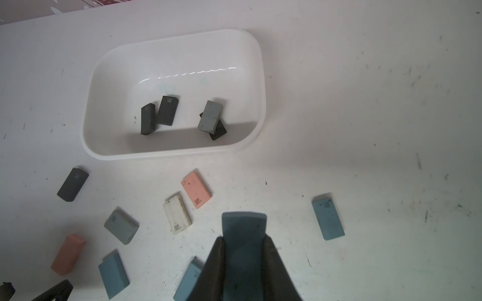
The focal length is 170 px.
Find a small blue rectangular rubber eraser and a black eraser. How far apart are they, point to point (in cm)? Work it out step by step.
Small blue rectangular rubber eraser: at (325, 211), depth ≈ 21.7 cm
Black eraser: at (71, 187), depth ≈ 26.7 cm
Offset across the image ≈ 37.8 cm
Depth offset = 26.7 - 21.7 = 5.0 cm
Total distance = √(offset across the image² + depth offset²) = √(37.8² + 5.0²) = 38.1 cm
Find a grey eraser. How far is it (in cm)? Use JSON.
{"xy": [121, 225], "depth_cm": 24.3}
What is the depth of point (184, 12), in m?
0.338
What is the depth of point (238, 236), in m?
0.088
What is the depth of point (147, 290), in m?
0.228
